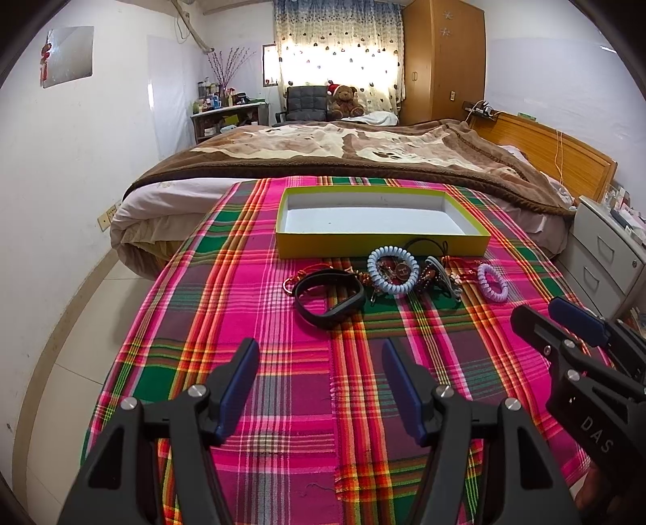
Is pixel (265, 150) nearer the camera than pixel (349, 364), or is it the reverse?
pixel (349, 364)
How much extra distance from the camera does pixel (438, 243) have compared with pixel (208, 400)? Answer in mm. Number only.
202
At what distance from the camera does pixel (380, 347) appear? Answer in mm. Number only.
194
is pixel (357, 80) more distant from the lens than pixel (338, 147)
Yes
